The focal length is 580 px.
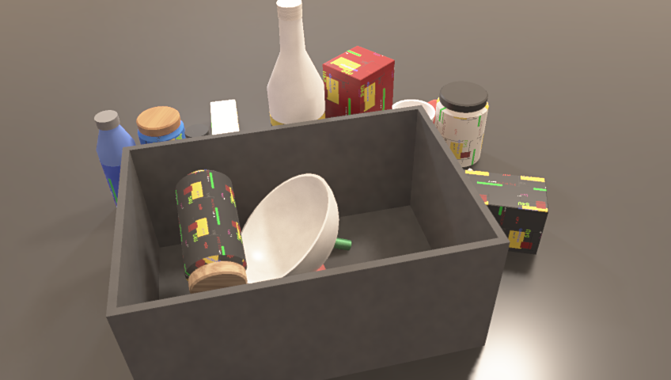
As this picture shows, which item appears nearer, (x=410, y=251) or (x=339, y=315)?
(x=339, y=315)

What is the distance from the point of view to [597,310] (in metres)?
0.709

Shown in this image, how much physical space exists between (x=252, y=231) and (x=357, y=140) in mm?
183

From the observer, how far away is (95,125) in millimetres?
1049

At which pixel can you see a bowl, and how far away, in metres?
(291, 229), 0.714 metres

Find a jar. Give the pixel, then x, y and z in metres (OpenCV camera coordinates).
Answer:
(462,119), at (0.190, -0.104, 0.865)

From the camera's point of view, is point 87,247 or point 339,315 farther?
point 87,247

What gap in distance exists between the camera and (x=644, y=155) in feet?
3.100

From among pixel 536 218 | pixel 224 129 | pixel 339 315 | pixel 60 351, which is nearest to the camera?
pixel 339 315

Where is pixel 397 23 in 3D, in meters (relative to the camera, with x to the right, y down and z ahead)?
(0.145, -0.388, 1.352)

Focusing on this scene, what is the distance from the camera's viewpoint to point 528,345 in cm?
67.3

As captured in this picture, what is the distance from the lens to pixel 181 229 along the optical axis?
63.8 cm

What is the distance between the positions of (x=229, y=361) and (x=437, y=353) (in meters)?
0.238

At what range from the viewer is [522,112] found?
1.050 m

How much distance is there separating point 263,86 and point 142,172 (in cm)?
46.9

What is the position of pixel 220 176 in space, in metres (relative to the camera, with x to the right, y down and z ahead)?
(-0.133, -0.015, 0.669)

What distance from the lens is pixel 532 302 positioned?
72.0 cm

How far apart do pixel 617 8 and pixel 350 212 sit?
3.190 ft

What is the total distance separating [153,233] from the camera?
2.524ft
